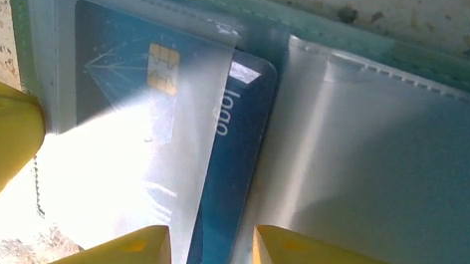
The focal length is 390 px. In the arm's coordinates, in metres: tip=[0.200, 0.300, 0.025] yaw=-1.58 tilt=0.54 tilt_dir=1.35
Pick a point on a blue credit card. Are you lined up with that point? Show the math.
Blue credit card: pixel (236, 156)
Going straight down, the gripper lands at: (228, 224)
Gap right in the picture ≈ 0.002 m
Gap up in the picture ≈ 0.020 m
Picture right, in the arm's axes = (cos(yaw), sin(yaw)) = (cos(-1.58), sin(-1.58)) = (-0.009, -1.000)
Picture up, in the arm's axes = (-sin(yaw), cos(yaw)) = (1.000, -0.009)
Move = gap right · picture right + gap up · picture up = 0.002 · (-0.009, -1.000) + 0.020 · (1.000, -0.009) = (0.020, -0.002) m
Target = tip + move = (0.200, 0.300) + (0.020, -0.002) = (0.220, 0.298) m
Distance to move = √(0.020² + (-0.002)²) = 0.02010 m
Lined up (within 0.02 m)? 0.02010 ≥ 0.02, so no
